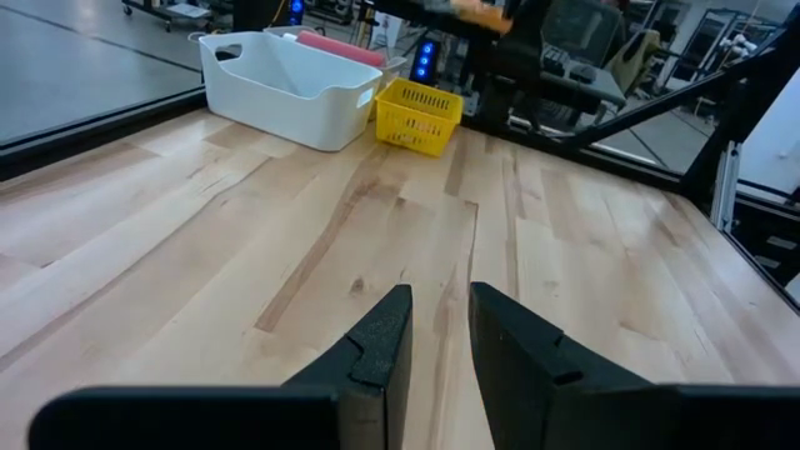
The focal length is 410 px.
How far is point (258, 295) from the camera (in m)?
0.275
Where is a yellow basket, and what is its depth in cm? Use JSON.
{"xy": [409, 125], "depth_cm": 52.7}
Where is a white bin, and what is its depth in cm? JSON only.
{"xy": [313, 80], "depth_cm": 57.3}
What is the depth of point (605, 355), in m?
0.308
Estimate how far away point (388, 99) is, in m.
0.607
